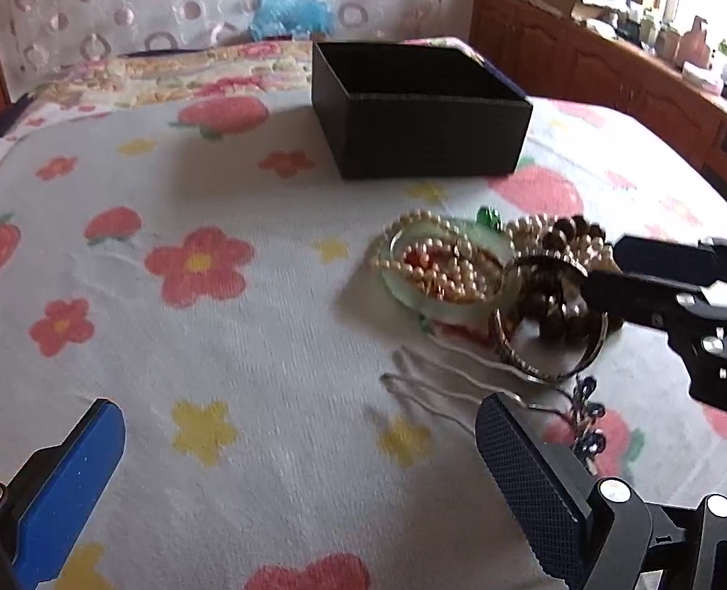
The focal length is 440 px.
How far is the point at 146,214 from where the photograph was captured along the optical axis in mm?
227

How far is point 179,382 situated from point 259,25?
205.8 cm

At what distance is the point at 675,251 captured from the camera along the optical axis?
0.161m

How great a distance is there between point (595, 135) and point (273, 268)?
363 millimetres

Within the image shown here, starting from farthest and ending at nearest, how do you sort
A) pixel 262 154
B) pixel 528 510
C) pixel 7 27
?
pixel 7 27, pixel 262 154, pixel 528 510

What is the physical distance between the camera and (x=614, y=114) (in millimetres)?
440

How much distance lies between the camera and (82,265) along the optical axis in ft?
0.636

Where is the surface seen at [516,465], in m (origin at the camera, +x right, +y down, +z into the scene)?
(0.037, 0.039, 0.093)

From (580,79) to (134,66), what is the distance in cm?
161.9

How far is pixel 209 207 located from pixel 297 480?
0.535ft

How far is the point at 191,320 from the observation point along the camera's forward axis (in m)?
0.181

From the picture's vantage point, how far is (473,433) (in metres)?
0.160

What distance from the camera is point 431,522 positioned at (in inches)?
5.30

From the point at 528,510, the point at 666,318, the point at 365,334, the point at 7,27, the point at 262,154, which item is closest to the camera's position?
the point at 528,510

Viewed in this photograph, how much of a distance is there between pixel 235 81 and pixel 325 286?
1.092 metres

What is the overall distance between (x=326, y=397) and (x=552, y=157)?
28.1 centimetres

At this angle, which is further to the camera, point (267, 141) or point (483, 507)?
point (267, 141)

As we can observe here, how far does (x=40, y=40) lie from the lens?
1.376 m

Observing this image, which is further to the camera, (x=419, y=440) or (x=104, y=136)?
(x=104, y=136)

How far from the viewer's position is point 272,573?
117 mm

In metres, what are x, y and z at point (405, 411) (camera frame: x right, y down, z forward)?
(0.017, 0.044, 0.164)

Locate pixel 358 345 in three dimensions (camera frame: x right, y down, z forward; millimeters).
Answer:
(-2, 21, 182)
